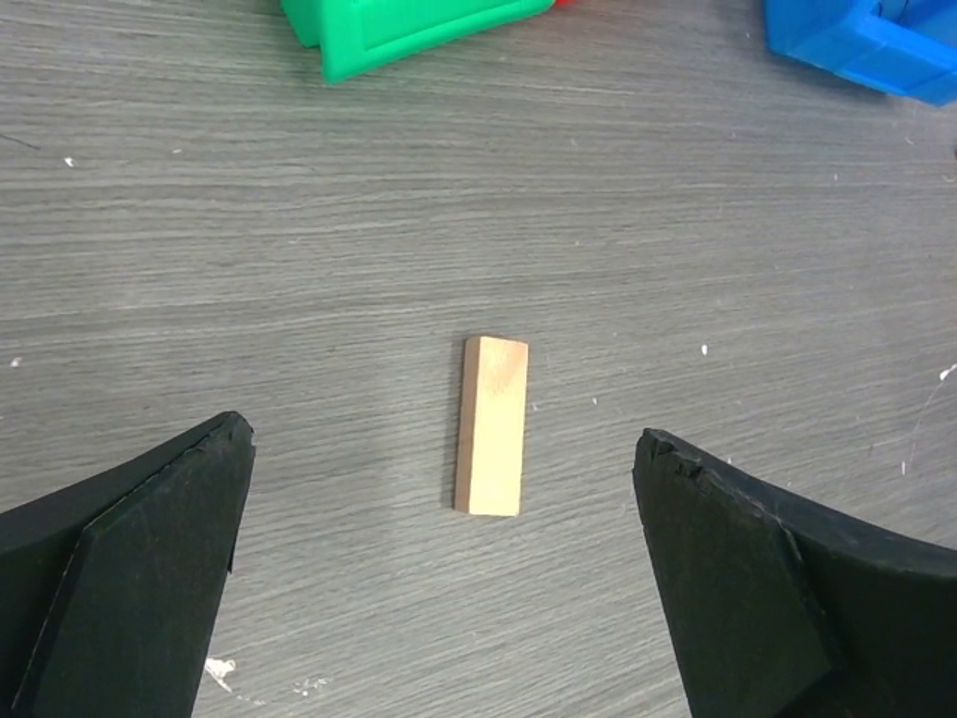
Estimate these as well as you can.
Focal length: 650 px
**Question:** Work out how far left or right the blue bin at (927, 51) is from the claw.
**Answer:** Right by 11.2 inches

**Question:** Give the depth of the blue bin at (927, 51) relative to the camera.
**Answer:** Approx. 14.9 inches

